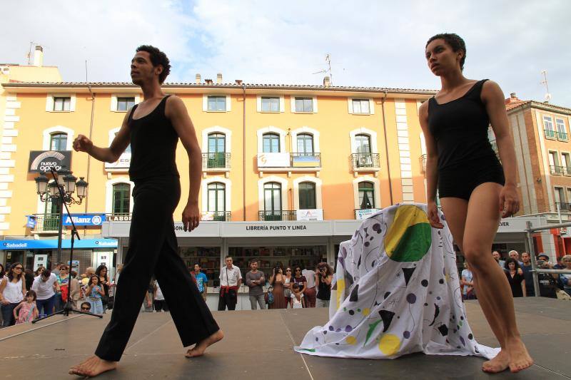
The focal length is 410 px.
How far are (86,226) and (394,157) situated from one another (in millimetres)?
16974

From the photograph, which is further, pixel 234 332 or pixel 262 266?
pixel 262 266

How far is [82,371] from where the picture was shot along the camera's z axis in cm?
222

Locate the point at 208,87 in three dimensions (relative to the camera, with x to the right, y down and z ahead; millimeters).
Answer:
(-4222, -5656, 22719)

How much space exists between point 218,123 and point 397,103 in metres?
10.6

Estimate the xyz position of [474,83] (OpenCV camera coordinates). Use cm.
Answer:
(116, -65, 254)

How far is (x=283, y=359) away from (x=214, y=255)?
54.2 ft

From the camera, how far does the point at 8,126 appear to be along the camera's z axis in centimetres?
2195

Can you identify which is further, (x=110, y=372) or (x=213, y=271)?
(x=213, y=271)

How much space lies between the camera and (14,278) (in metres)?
8.81

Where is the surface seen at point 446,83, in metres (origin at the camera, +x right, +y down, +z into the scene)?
(1.04, -0.69, 2.67)

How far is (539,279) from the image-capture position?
333 inches

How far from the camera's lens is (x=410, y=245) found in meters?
2.86

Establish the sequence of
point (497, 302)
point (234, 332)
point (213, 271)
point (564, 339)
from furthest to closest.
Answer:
point (213, 271) > point (234, 332) > point (564, 339) > point (497, 302)

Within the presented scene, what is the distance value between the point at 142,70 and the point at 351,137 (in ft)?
70.7

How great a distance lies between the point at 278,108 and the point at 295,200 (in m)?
5.48

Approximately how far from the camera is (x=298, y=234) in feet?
58.1

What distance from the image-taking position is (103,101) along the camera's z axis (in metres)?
22.6

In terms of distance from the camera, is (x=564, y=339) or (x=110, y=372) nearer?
(x=110, y=372)

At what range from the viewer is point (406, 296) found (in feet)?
8.98

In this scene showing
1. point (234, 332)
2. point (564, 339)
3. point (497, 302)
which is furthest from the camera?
point (234, 332)

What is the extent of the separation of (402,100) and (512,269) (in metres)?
18.1

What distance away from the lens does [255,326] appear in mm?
4082
